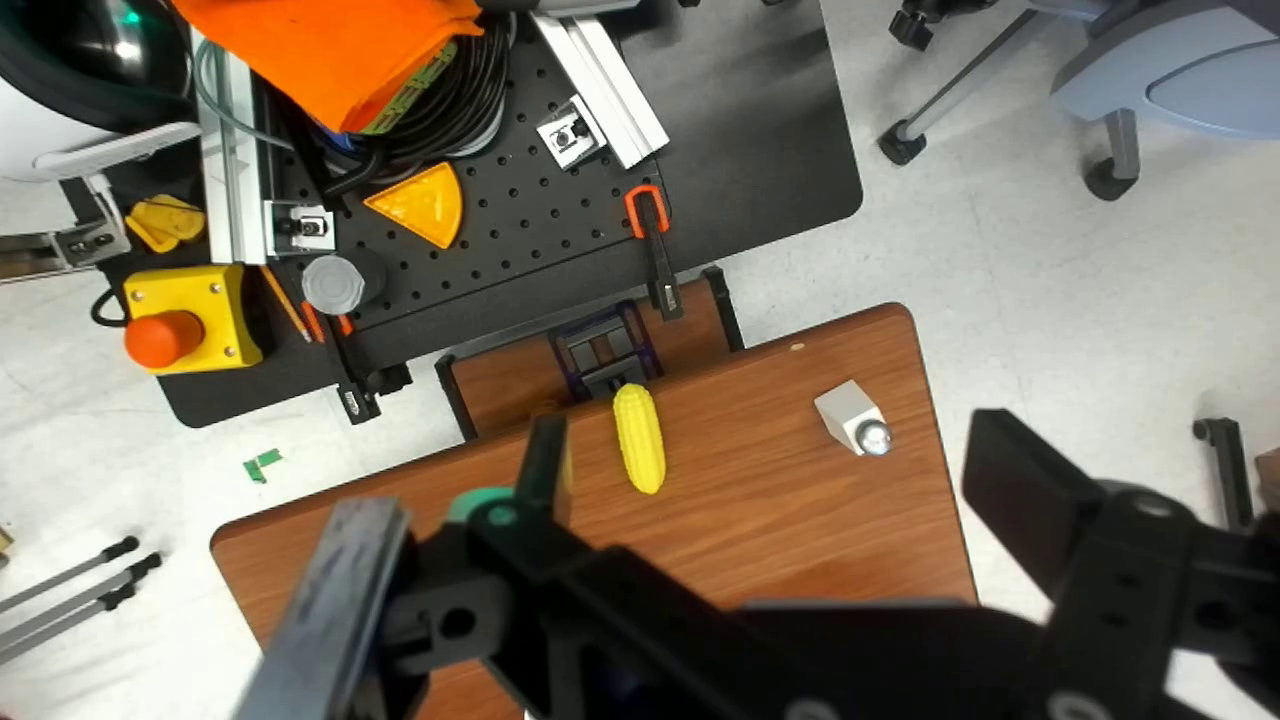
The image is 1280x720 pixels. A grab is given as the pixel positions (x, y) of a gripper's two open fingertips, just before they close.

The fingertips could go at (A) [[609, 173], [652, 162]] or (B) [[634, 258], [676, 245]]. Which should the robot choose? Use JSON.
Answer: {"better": "B", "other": "misses"}

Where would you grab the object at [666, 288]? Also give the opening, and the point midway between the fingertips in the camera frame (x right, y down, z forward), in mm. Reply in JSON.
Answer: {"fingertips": [[635, 258], [676, 246]], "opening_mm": 35, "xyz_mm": [11, -90, 593]}

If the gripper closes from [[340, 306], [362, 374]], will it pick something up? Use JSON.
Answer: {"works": false, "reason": "finger_hits_object"}

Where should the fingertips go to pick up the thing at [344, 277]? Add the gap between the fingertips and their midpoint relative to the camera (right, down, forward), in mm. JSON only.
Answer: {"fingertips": [[325, 241], [365, 317]], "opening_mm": 63, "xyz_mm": [-223, -63, 552]}

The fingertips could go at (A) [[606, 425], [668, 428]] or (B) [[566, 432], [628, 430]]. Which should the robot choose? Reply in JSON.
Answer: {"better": "A", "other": "finger_hits_object"}

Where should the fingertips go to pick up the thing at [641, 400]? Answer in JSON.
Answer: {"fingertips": [[607, 442], [671, 429]]}

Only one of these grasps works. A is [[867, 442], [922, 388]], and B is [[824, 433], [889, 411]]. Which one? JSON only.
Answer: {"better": "B", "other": "finger_hits_object"}

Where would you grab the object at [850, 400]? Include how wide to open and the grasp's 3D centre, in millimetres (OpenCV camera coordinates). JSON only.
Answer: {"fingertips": [[829, 447], [884, 393]], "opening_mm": 57, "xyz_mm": [161, 44, 553]}

